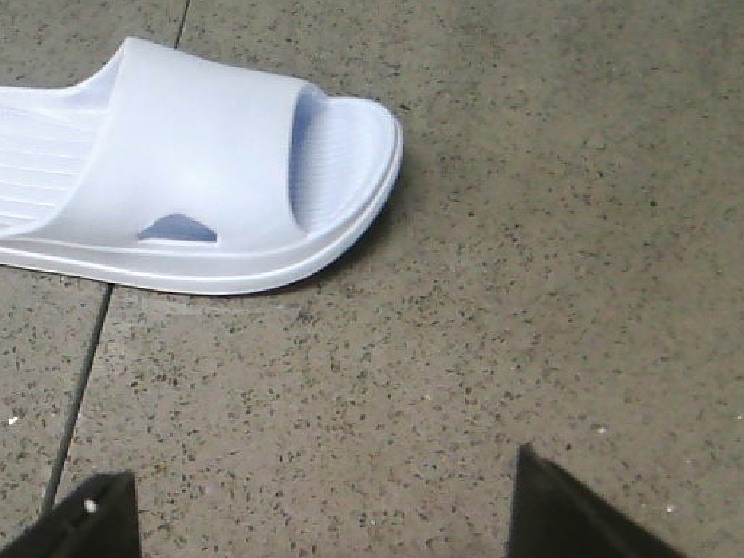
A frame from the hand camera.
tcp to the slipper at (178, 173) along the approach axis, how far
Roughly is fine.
0.18 metres in the pointing direction.
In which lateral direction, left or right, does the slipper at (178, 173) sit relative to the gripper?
Should be left.
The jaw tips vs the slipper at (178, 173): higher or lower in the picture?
In the picture, the jaw tips appear lower than the slipper at (178, 173).
